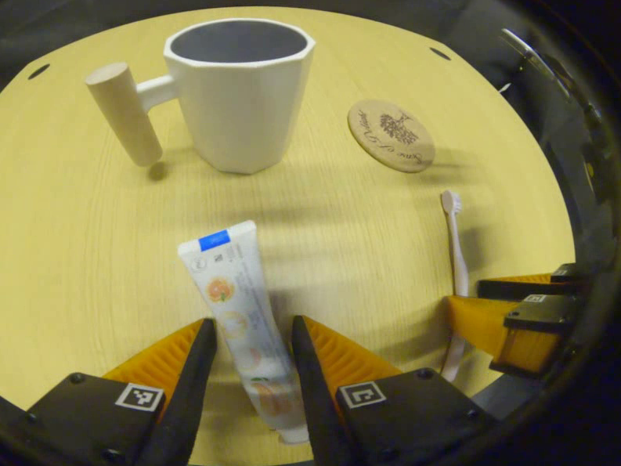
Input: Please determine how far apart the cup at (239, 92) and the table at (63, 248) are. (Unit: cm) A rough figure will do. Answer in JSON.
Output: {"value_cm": 18}
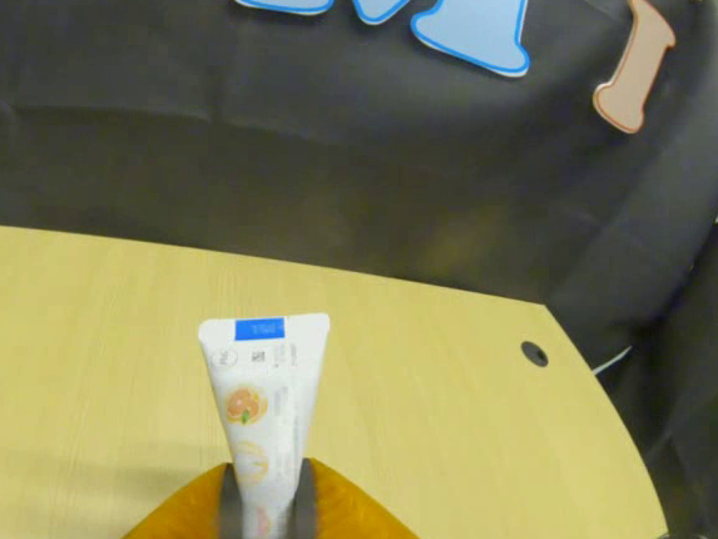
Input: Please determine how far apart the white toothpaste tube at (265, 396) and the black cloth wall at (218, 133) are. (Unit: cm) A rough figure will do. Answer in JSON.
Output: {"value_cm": 45}
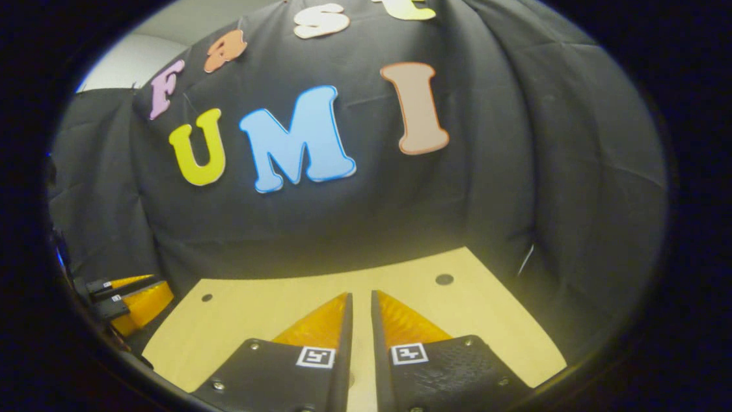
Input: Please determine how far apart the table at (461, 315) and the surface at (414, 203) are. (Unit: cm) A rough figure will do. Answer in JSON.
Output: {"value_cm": 36}
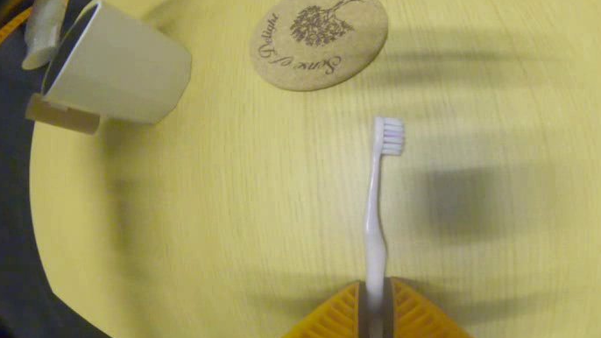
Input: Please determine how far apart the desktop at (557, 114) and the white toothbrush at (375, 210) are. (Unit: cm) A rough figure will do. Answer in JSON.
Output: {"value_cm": 12}
